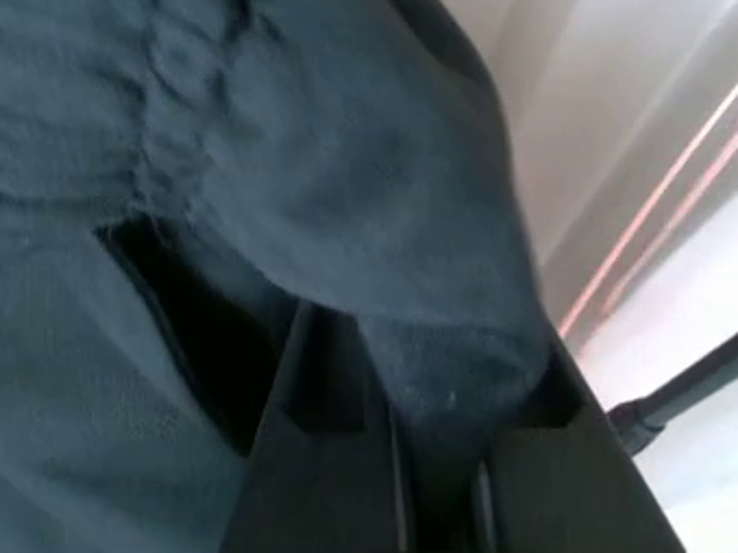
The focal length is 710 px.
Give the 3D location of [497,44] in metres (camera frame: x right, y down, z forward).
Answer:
(0.142, -0.256, 0.763)

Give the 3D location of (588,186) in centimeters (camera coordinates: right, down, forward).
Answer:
(25.1, -10.3, 79.7)

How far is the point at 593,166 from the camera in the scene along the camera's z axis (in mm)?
771

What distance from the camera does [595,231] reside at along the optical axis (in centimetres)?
81.3

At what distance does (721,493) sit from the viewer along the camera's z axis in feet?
2.936

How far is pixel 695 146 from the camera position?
64.2cm

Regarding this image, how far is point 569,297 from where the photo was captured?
0.894 m

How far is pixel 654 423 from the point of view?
0.475 meters

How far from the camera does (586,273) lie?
84.8 cm

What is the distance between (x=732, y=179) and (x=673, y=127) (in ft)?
0.255

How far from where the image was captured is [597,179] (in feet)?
2.561

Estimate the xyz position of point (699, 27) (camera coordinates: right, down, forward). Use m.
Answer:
(0.286, -0.216, 0.596)

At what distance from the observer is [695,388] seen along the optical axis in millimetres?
441
